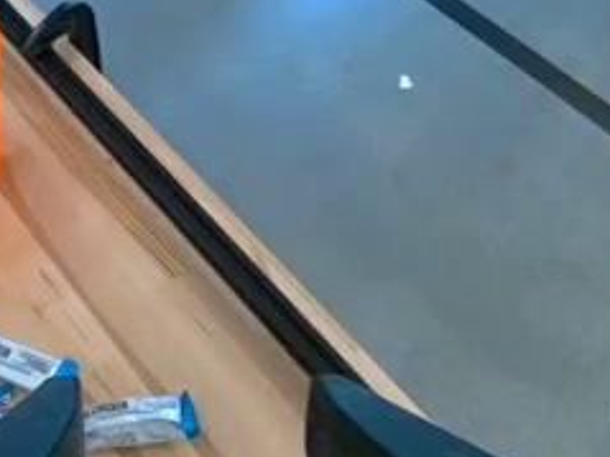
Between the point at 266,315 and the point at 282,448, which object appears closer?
the point at 282,448

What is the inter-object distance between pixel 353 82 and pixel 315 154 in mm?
245

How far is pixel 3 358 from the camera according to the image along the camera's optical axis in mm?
552

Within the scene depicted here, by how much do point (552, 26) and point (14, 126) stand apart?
5.855 feet

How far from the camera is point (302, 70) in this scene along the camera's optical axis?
2035 mm

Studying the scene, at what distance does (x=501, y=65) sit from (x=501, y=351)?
78.2cm

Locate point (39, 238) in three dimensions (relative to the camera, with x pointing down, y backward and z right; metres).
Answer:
(0.007, -0.626, -0.207)

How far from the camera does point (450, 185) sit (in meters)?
1.871

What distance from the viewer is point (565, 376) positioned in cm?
162.5

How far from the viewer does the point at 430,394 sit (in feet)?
5.133

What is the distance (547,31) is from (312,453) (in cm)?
223.1

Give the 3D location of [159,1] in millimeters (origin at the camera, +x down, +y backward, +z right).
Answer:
(-586, -2132, -377)

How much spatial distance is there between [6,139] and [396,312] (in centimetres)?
109.3

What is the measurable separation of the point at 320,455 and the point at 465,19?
86.60 inches

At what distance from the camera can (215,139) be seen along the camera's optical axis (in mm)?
1871

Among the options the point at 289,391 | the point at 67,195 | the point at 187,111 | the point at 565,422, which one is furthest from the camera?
the point at 187,111

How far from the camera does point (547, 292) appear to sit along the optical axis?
1.733 m

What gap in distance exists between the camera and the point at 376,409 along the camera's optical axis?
95mm

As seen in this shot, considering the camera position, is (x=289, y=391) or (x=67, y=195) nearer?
(x=289, y=391)

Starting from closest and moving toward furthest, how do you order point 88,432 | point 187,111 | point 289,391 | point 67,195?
point 88,432 → point 289,391 → point 67,195 → point 187,111

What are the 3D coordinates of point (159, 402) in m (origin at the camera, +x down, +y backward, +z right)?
(0.116, -0.542, -0.097)

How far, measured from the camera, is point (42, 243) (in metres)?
0.624

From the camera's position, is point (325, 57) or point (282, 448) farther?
point (325, 57)
